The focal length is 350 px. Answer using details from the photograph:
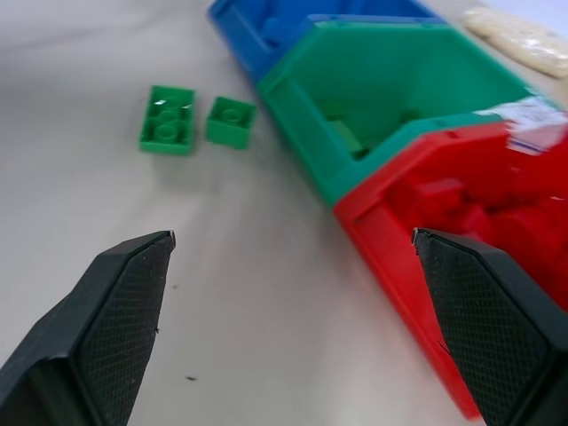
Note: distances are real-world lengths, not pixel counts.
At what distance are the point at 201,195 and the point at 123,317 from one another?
0.155 metres

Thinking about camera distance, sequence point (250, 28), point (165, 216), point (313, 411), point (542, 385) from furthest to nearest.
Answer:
1. point (250, 28)
2. point (165, 216)
3. point (313, 411)
4. point (542, 385)

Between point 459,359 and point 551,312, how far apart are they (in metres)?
0.026

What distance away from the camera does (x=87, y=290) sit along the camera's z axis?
0.063m

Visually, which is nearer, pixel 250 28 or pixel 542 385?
pixel 542 385

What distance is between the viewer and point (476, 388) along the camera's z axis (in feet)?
0.237

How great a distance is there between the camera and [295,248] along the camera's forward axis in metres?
0.209

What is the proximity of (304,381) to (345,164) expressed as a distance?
116mm

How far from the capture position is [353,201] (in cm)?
19.1

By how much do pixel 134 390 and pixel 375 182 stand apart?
14.9 cm

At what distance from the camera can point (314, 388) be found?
6.41 inches

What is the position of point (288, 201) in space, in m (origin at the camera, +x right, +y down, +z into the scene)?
(0.006, -0.007, 0.230)

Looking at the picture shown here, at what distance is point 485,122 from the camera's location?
0.200m

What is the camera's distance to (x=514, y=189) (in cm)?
21.9

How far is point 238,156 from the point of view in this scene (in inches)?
9.63

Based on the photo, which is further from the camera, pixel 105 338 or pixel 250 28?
pixel 250 28

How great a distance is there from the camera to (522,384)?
6.0 cm

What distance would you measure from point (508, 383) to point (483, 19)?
23.82 inches

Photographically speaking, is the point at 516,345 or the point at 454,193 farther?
the point at 454,193

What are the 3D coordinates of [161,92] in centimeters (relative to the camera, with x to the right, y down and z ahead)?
(-8.1, -8.2, 24.1)

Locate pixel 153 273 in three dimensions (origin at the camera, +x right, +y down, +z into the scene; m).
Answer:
(-0.030, 0.015, 0.083)

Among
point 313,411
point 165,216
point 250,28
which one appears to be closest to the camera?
point 313,411

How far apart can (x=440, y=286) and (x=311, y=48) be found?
19.6 cm
